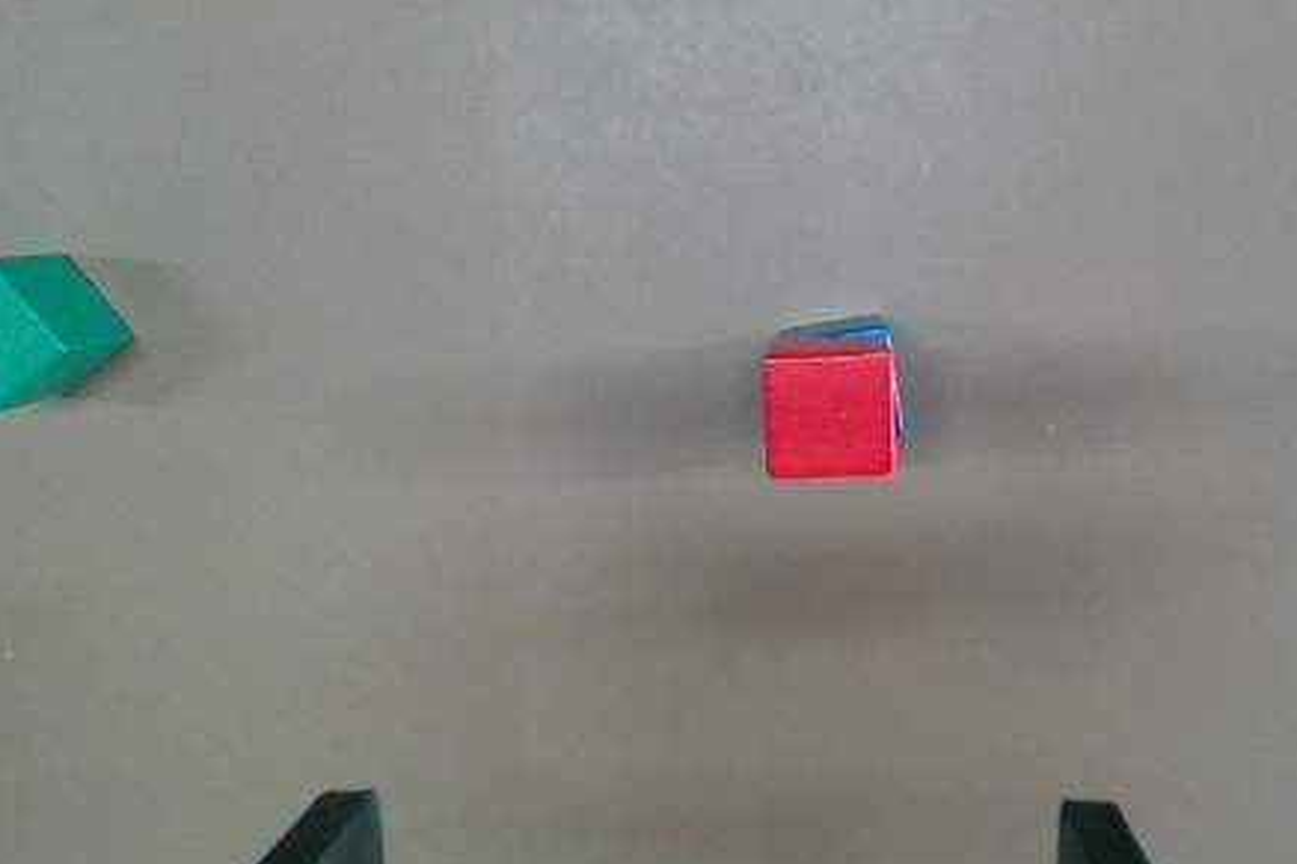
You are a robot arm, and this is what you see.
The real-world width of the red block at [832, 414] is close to 4.8 cm.
